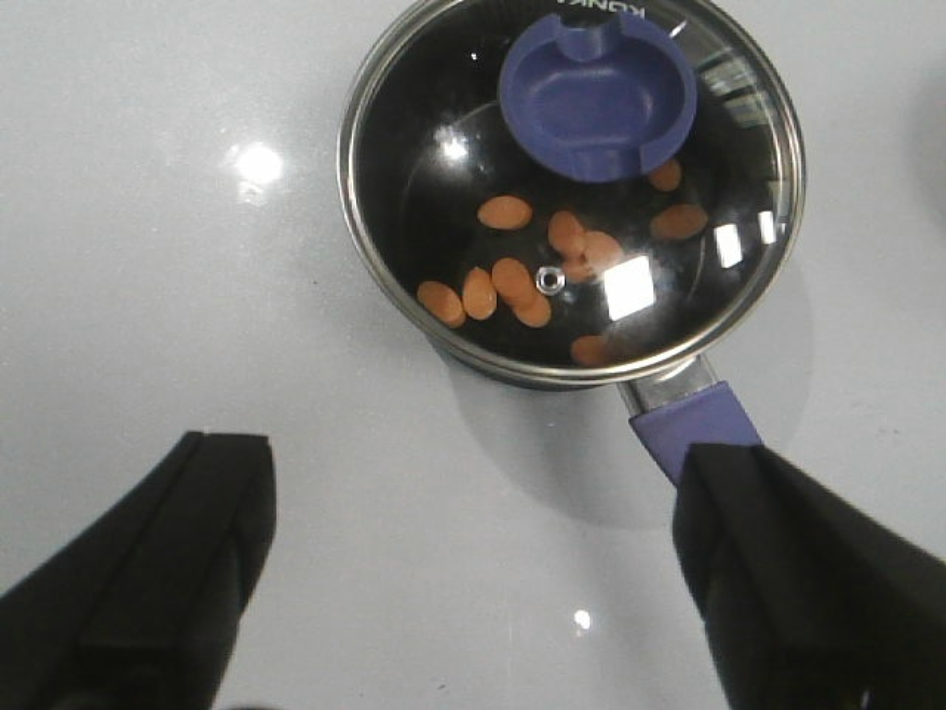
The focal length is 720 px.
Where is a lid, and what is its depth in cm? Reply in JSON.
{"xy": [550, 277], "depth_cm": 33.6}
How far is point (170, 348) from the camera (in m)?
0.345
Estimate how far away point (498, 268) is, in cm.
34.1
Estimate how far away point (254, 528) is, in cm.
9.5
